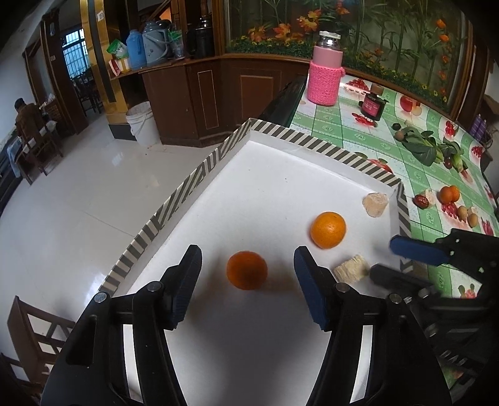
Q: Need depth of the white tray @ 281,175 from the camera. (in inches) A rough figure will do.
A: The depth is 9 inches.
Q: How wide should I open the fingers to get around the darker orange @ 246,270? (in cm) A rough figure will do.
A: My estimate is 3 centimeters.
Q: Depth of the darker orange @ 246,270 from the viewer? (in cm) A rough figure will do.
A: Its depth is about 13 centimeters.
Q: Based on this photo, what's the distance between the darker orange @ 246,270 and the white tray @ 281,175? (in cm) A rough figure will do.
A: It comes to 13 centimeters.
